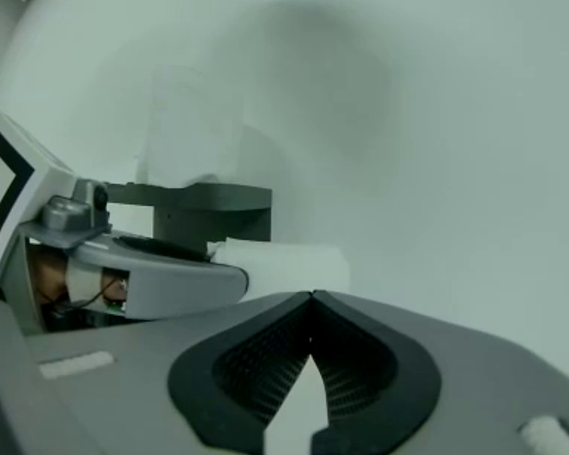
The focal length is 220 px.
From the viewpoint of this shot, is the surface at x=206, y=89 under 30 cm away? Format: JSON Answer: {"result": true}
From the camera's viewpoint, is the surface at x=125, y=205 closer in than the surface at x=273, y=20? Format: JSON Answer: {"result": false}
Depth to the surface at x=206, y=220, please. I need it in centimeters. Format: JSON Answer: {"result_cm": 26.9}
Pick the farther one: the surface at x=190, y=157 or the surface at x=397, y=220. Format: JSON Answer: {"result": "surface at x=397, y=220"}
What's the z-distance of the surface at x=171, y=55 from the camera (centimeters)? Format: JSON Answer: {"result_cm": 26.3}
How far are the surface at x=206, y=220 and the surface at x=125, y=205 from each other (centimeters)? Format: JSON Answer: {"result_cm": 15.0}
